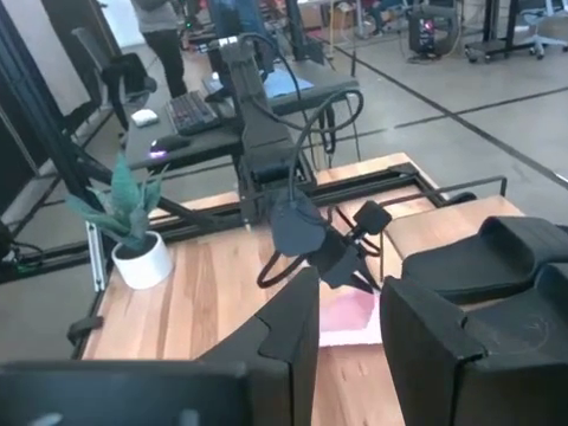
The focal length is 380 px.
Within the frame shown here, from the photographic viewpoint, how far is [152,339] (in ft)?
2.193

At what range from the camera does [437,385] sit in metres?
0.065

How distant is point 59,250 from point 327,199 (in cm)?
63.8

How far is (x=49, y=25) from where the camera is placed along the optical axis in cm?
393.6

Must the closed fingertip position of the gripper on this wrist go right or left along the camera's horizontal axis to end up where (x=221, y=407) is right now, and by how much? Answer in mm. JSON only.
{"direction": "left", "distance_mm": 24}

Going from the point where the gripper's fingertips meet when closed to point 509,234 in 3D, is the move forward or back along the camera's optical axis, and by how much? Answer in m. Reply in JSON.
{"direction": "forward", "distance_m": 0.309}

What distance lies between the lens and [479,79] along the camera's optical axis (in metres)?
4.085

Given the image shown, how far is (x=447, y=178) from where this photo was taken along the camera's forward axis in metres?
2.556

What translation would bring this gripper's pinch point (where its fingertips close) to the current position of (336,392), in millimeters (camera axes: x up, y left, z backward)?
(-227, -55, -408)

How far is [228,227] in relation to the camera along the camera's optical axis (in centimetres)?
91.6

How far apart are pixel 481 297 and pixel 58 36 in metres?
4.777

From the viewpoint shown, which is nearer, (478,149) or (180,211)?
(180,211)

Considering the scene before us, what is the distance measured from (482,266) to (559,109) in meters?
3.555

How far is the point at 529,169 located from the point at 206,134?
87.75 inches

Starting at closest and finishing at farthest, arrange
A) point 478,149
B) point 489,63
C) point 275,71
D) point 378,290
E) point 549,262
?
1. point 549,262
2. point 378,290
3. point 275,71
4. point 478,149
5. point 489,63

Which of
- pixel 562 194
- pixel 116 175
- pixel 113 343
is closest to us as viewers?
pixel 113 343

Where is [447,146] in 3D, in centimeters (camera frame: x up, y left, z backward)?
(53.3, -131.1, -295.6)

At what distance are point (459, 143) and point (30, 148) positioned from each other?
366.6 centimetres

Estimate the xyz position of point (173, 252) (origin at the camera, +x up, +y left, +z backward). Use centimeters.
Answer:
(-8.9, 24.6, -87.6)

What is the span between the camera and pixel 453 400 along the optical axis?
0.059 m

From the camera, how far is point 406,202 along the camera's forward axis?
33.85 inches

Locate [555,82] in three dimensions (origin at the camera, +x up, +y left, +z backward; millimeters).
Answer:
(1321, -2745, -3638)

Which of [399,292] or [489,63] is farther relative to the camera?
[489,63]

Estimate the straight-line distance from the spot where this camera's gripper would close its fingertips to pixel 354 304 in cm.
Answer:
51.9

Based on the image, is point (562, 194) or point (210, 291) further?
point (562, 194)

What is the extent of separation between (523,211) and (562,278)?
2.074m

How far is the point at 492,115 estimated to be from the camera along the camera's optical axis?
326.6 centimetres
